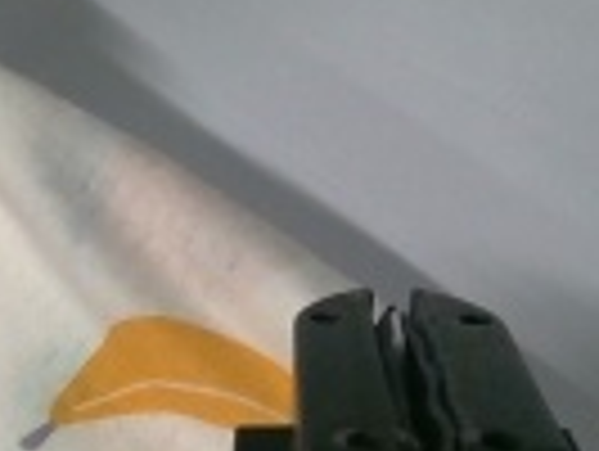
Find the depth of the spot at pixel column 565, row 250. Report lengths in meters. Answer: Around 0.124m.
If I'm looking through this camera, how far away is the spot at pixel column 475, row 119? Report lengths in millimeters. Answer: Around 140mm.
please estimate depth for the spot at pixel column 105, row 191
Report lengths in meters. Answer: Around 0.136m.
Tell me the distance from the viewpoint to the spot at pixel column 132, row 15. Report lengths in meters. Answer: Around 0.191m.
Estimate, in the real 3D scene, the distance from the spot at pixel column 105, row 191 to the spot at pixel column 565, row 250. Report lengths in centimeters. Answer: Around 6.2cm.
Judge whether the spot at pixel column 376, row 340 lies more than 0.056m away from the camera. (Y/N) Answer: Y.
